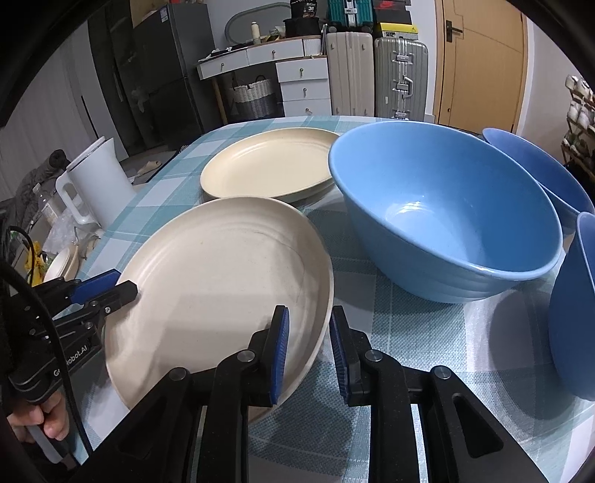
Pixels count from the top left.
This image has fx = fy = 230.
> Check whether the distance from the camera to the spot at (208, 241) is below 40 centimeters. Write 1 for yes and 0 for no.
1
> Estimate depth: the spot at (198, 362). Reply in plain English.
I'd estimate 12.8 centimeters.
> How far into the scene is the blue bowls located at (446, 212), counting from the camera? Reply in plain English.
I'd say 20.4 centimeters.
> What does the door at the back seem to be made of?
Wood, by the look of it
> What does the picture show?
Black grippers hold a pale plate upright over a checked table with another plate and blue bowls, with suitcases and a white dresser in the room behind.
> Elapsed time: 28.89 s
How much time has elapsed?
28.89 s
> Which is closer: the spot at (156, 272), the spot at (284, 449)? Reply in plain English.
Looks like the spot at (284, 449).
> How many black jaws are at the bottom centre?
There are two black jaws there.
